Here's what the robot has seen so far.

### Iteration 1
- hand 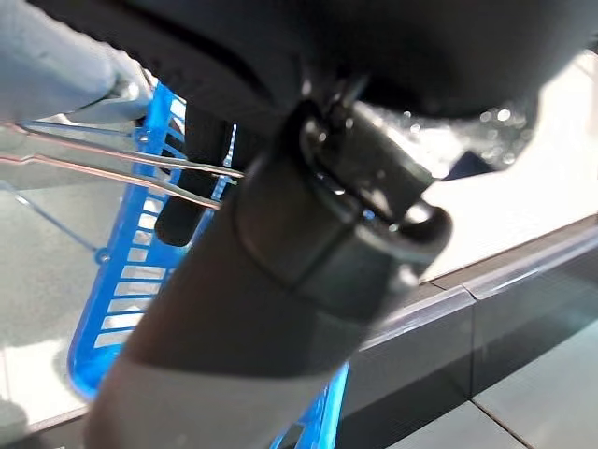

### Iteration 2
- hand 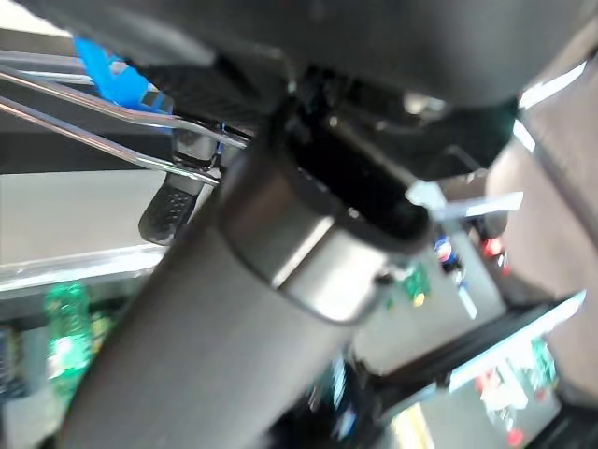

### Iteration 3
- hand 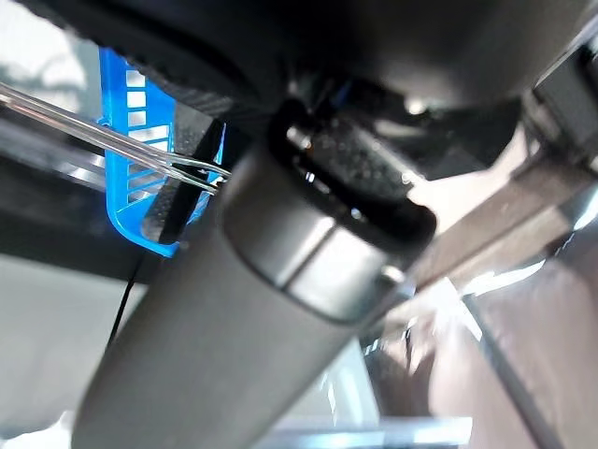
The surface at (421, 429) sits 62 centimeters from the camera.
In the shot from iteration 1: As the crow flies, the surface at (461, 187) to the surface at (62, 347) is 96 centimeters.
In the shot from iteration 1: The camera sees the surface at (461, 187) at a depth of 78 centimeters.
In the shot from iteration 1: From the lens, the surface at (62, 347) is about 47 centimeters away.
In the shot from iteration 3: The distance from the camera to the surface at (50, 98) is 52 centimeters.
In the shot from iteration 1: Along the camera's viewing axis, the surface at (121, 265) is 26 centimeters out.
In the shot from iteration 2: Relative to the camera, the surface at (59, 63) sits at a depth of 58 centimeters.
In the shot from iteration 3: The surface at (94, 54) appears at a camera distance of 49 centimeters.
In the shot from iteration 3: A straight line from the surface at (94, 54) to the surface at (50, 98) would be 12 centimeters long.
